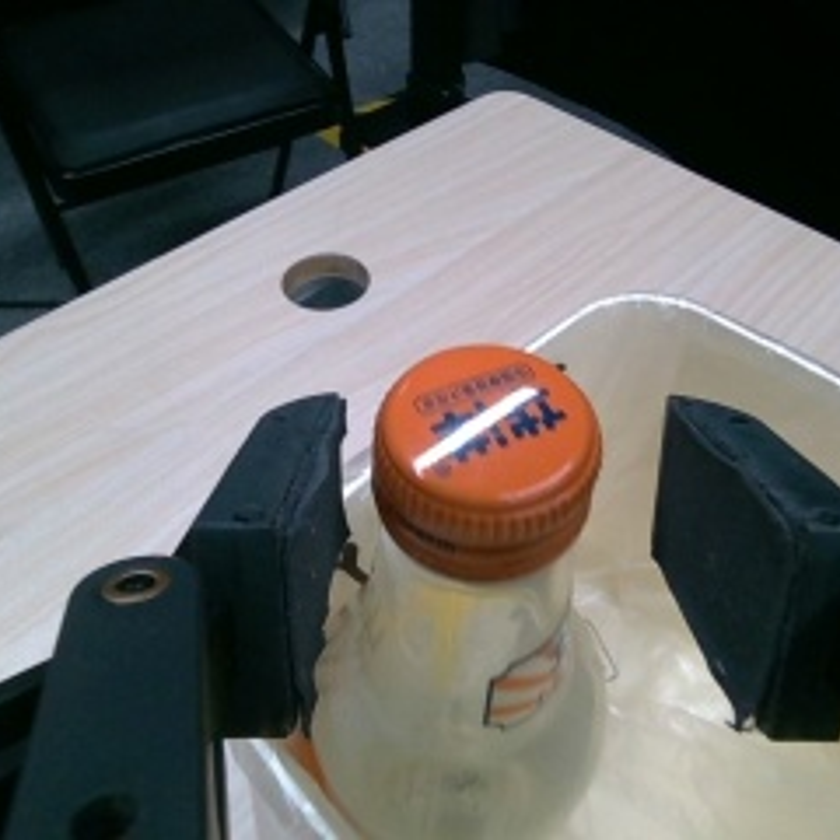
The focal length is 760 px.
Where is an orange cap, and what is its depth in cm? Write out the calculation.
Pixel: (484, 460)
Edge pixels: (372, 463), (600, 463)
Apparent size = 600 − 372 = 228 px
Actual size ≈ 2.7 cm
Depth = focal length × actual size / apparent size = 760 × 2.7 / 228 = 9.0 cm
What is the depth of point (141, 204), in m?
1.56
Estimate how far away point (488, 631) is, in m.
0.09
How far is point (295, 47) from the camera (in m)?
1.06
